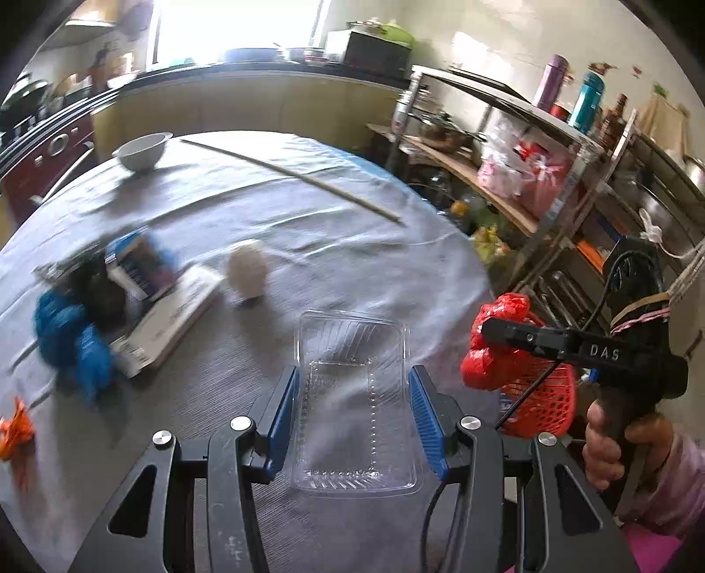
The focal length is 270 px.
Weighing pixel [255, 197] against pixel [437, 497] for camera distance, the nearer is pixel [437, 497].
In camera coordinates, pixel [386, 106] has a depth of 1278 millimetres.
The estimated depth of pixel [146, 359] from the camera is 158 millimetres.
Comparing how far pixel [292, 312] and pixel [275, 466] are from the camera, the farther is pixel [292, 312].
